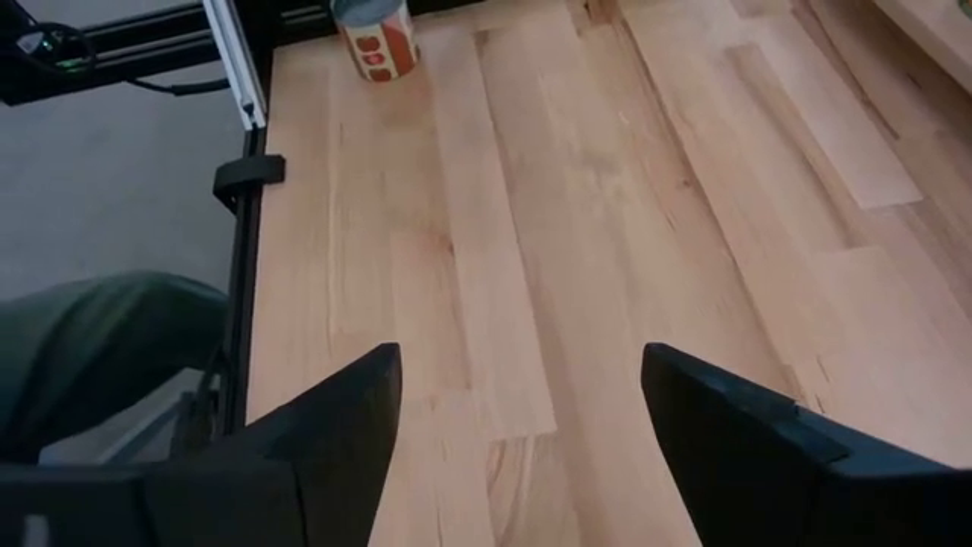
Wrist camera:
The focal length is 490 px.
Relative to where the gripper currently aims, the can at pixel (x=375, y=28) lies 10.0 cm left and 10.6 cm up.
Along the tool axis, the can at pixel (x=375, y=28) sits beyond the tool tip by 35.7 cm.
